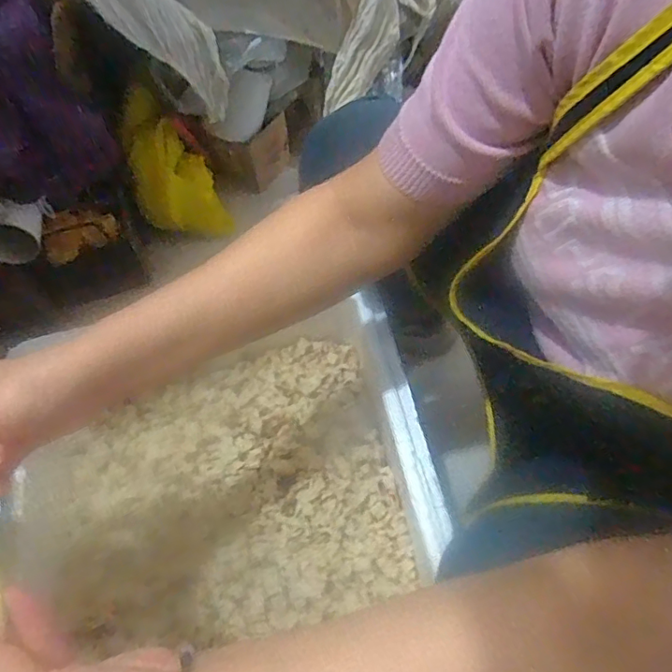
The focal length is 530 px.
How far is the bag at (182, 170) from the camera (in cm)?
92.6
